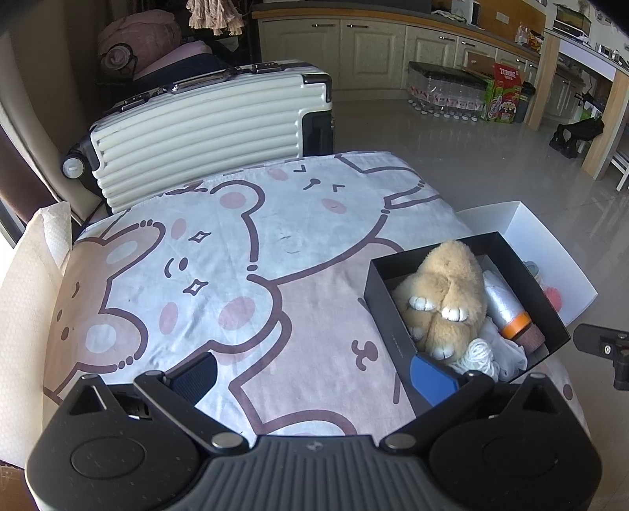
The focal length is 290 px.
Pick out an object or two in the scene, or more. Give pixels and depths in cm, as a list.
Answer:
- cartoon cloth (220, 252): 41.5 cm

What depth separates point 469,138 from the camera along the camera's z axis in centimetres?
106.7

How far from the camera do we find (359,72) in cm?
114.7

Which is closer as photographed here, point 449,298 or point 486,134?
point 449,298

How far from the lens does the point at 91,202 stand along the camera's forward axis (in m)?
0.485

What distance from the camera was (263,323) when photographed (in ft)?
1.122

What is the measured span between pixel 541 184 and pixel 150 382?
1.334 m

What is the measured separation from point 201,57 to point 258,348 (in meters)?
0.662

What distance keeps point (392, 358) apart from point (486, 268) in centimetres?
20.8

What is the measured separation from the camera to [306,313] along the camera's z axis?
34.9cm

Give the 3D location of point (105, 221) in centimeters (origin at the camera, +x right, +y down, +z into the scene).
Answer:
(-42.4, -13.2, 47.8)

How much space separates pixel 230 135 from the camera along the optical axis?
476 mm

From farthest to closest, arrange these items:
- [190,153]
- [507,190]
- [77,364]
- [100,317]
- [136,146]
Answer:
1. [507,190]
2. [190,153]
3. [136,146]
4. [100,317]
5. [77,364]

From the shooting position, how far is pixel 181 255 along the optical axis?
414mm

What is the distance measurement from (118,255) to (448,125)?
4.632 ft

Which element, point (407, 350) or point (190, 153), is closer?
point (407, 350)

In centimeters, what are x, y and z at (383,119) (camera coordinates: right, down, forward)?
(31.1, -74.7, 113.6)

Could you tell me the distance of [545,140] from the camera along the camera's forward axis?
119.5 cm
